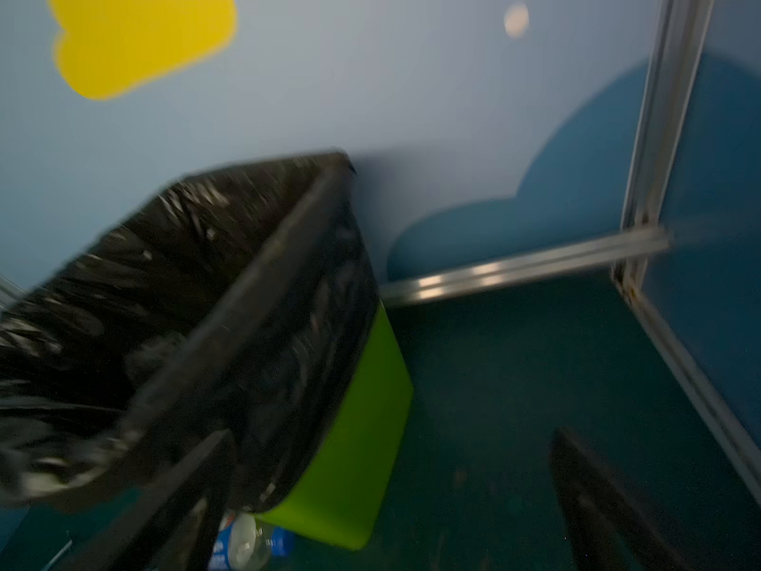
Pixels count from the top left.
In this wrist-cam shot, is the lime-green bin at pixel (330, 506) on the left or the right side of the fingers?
Left

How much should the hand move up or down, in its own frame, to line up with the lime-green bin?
Down 10.2 in

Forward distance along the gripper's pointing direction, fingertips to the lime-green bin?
Around 4.9 in

